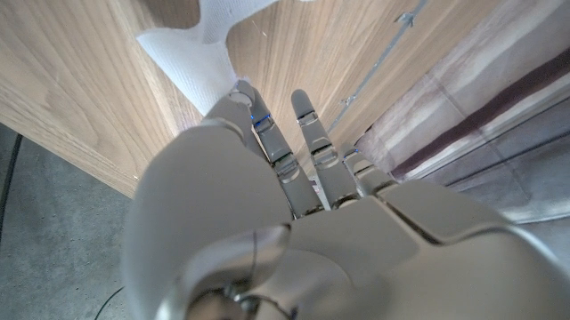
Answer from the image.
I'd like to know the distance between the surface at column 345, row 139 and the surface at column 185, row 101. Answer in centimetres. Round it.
about 61 cm

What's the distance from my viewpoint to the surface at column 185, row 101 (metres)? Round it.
about 0.22 m

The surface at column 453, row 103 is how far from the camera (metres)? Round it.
about 0.50 m

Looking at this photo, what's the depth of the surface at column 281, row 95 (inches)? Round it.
about 12 in

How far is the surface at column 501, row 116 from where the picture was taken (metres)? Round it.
about 0.42 m

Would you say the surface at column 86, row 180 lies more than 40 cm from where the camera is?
yes

